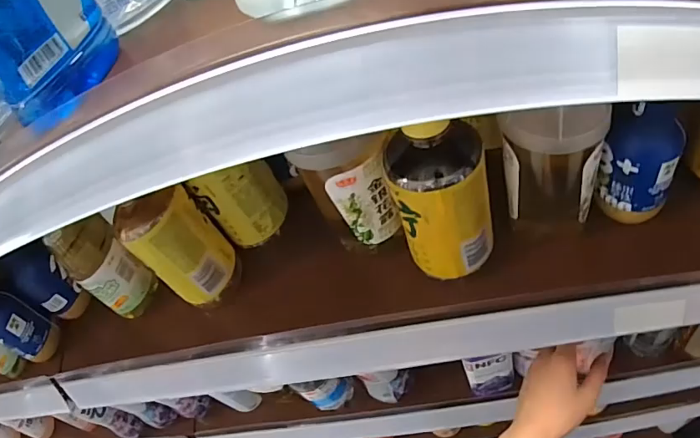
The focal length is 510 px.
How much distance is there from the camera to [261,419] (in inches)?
30.30

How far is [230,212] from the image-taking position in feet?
1.460

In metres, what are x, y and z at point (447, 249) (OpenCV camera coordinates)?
(0.072, 0.022, 0.371)

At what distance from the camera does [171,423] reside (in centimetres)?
77.8

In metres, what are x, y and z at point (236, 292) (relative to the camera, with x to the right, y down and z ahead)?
(-0.115, 0.067, 0.500)

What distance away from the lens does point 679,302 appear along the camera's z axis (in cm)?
35.9

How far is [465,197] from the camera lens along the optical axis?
328 millimetres

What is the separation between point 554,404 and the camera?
403mm

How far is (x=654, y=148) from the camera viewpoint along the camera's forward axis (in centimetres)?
32.3

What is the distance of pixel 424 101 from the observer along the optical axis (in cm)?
18.4

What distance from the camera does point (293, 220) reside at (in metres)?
0.489
